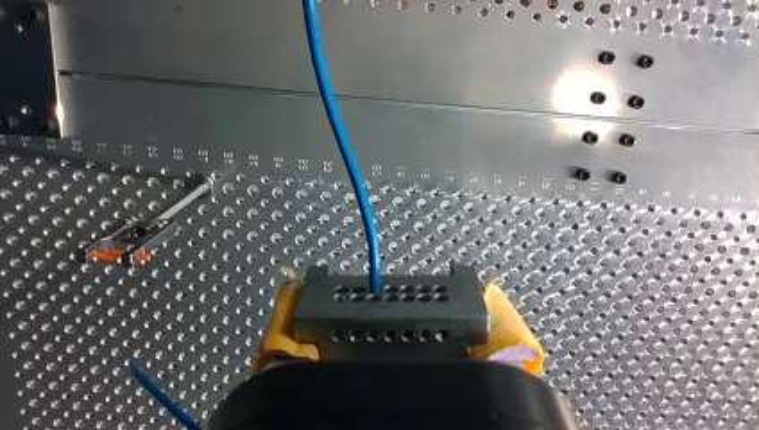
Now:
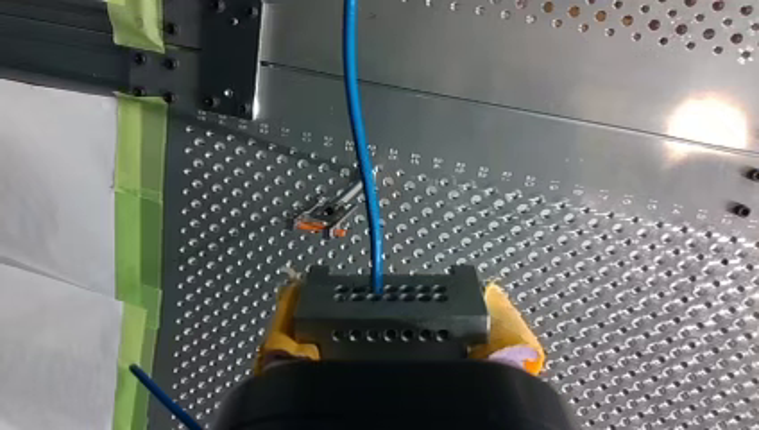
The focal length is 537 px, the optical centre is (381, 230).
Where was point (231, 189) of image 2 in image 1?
[51, 218]
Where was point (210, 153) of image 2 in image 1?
[18, 181]
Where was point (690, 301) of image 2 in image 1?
[549, 270]
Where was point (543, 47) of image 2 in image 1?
[366, 29]
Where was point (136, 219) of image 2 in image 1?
out of view
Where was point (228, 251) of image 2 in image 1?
[60, 289]
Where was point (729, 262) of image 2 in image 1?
[579, 226]
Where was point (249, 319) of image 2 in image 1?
[100, 360]
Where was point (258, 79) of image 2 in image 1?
[59, 91]
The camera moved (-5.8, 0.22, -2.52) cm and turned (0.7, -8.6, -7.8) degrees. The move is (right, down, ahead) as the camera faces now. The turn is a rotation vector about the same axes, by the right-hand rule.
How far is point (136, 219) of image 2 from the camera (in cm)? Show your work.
In image 1: out of view, so can't triangulate
Depth: about 53.7 cm
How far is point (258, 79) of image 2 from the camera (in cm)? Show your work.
In image 1: (59, 91)
Lens distortion: small
Corrected for the turn = (59, 91) rotated by (-0.7, 8.6, 7.8) degrees = (180, 73)
Disparity in x = 180 - 258 = -78 px
Pixels from centre = 180 - 381 = -201 px
Depth = (focal length * move right - pixels from centre * move ahead) / disparity = (537 * (-5.8) - (-201) * (-2.52)) / (-78) = (-3114.6 - 506.52) / (-78) = -3621.12 / (-78) = 46.4 cm
